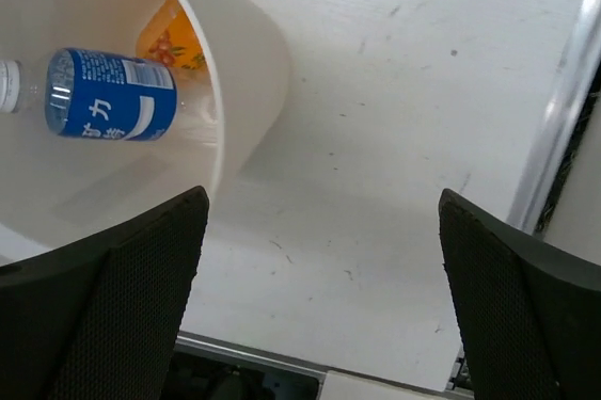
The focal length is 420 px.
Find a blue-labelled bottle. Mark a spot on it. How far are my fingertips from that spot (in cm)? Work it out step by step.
Where the fingertips would meet: pixel (321, 197), depth ≈ 14.9 cm
Blue-labelled bottle: pixel (96, 95), depth ≈ 26.7 cm
Ahead = object depth - fingertip depth = 26.7 - 14.9 = 11.8 cm
Right of the fingertips ≈ -15.0 cm
Down from the fingertips ≈ -5.2 cm
Straight-line distance = √(ahead² + right² + down²) = √(11.8² + (-15.0)² + (-5.2)²) = 19.8 cm
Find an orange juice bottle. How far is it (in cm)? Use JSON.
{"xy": [167, 42], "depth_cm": 33.9}
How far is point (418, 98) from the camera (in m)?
0.411
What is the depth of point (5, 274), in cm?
7.5
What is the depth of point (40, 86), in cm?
26.7
